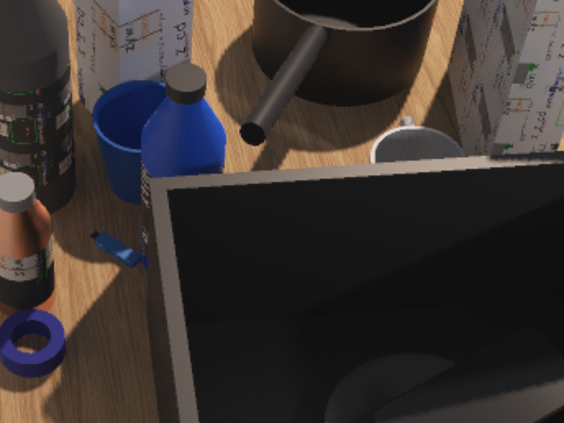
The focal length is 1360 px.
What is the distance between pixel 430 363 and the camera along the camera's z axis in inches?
42.27

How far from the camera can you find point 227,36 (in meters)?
1.32

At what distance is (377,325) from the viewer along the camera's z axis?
43.70 inches

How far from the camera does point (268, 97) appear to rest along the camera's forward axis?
110.6 cm

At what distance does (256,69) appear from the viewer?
1.30m

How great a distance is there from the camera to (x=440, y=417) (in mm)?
1035

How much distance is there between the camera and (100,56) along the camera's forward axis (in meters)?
1.17

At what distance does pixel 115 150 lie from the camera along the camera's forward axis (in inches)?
43.86

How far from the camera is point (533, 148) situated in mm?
1146
